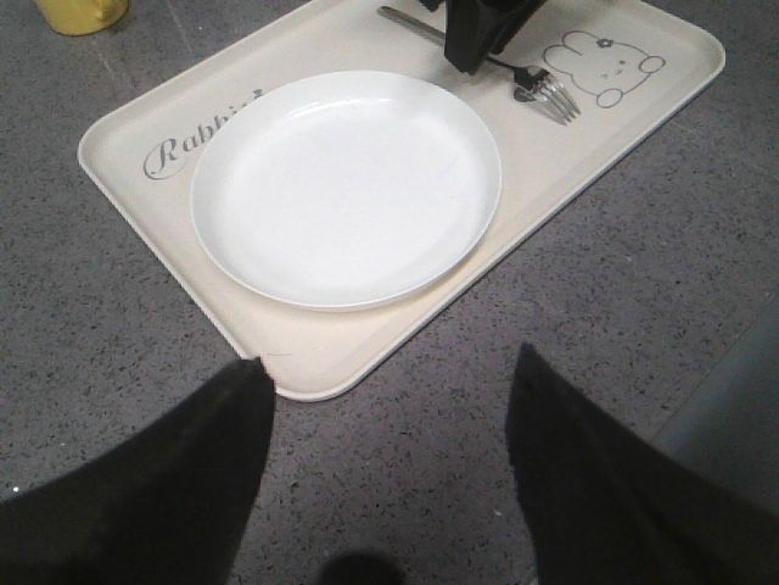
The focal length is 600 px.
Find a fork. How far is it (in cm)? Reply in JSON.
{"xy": [539, 85], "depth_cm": 40.7}
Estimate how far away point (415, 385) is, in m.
0.298
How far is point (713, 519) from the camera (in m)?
0.068
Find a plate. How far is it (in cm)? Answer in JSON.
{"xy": [349, 185], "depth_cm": 37.1}
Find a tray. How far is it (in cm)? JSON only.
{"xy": [631, 61], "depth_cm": 41.9}
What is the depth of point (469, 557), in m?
0.253
